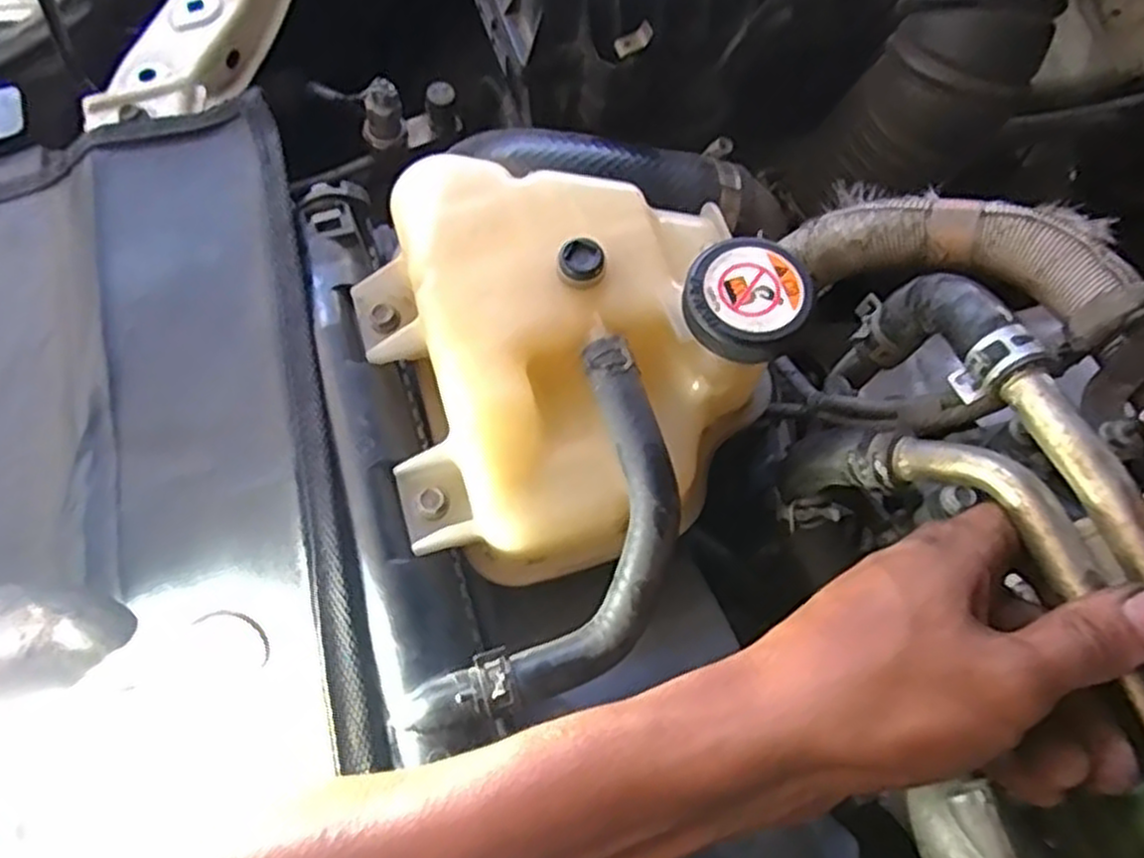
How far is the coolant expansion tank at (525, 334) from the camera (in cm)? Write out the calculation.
Edges: (559, 171), (559, 578)
Real size: about 17.4 cm
Size in the image = 578 - 171 = 407 px
Focal length: about 790 px
Distance from the camera = focal length * real size / size in the image = 790 * 17.4 / 407 = 33.8 cm
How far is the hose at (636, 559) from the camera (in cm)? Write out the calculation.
Edges: (622, 338), (518, 707)
Real size: about 14.3 cm
Size in the image = sqrt((622 - 518)^2 + (707 - 338)^2) = 383 px
Distance from the camera = focal length * real size / size in the image = 790 * 14.3 / 383 = 29.5 cm
